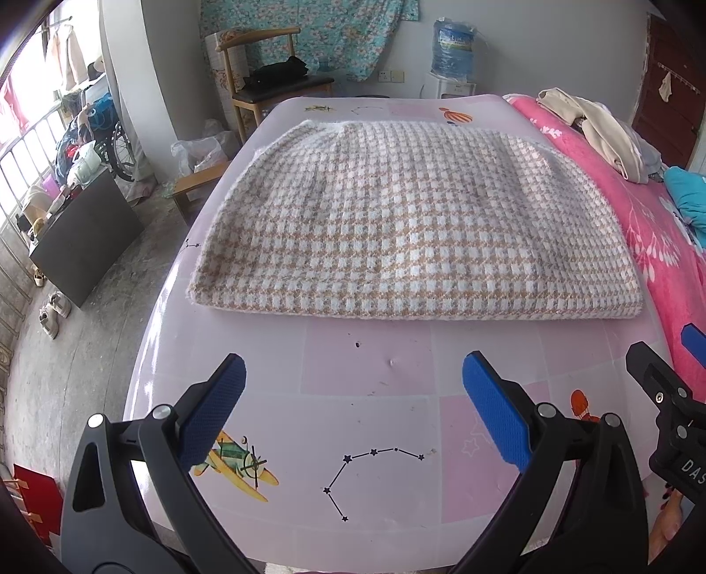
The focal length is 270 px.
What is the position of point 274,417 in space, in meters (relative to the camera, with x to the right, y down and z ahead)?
(-0.058, 0.097, 0.172)

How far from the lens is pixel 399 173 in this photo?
0.783 ft

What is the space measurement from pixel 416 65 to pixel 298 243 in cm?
181.8

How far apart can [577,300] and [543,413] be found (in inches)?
7.01

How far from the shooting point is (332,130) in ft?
1.054

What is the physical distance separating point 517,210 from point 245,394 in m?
0.284

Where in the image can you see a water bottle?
[452, 49]

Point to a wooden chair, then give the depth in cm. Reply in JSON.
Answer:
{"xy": [273, 92], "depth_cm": 88.5}

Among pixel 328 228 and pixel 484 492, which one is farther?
pixel 328 228

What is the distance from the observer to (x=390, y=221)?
0.726ft

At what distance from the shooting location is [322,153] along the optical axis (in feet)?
0.897

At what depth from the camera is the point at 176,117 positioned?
1.015 m

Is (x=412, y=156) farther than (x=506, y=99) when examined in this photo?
No

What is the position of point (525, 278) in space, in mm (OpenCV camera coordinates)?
(133, -3, 183)

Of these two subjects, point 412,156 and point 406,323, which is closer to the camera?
point 406,323

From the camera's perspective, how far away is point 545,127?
16.62 inches

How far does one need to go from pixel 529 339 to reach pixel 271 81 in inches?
51.64

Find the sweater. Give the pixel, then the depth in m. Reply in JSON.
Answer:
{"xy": [411, 225], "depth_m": 0.214}

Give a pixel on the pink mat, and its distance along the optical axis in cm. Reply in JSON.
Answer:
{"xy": [366, 424], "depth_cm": 16.8}

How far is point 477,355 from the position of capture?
10.2 cm

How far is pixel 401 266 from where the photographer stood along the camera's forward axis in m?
0.208
